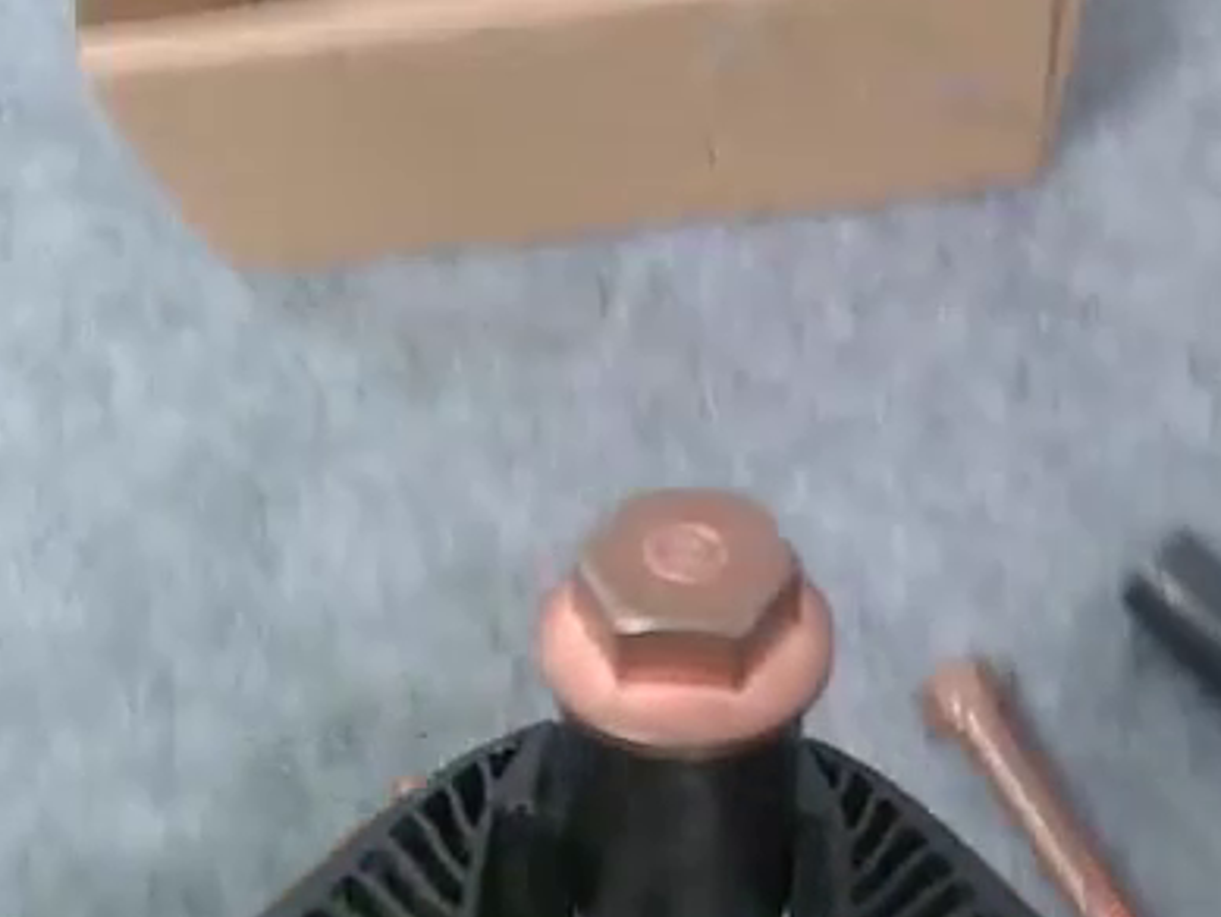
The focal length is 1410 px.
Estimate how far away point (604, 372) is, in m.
0.31
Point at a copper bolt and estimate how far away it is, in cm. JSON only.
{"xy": [682, 620], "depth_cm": 10.8}
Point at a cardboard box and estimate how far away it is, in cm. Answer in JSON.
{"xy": [569, 102], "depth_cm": 27.7}
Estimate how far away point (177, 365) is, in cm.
32.1
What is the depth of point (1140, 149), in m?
0.31
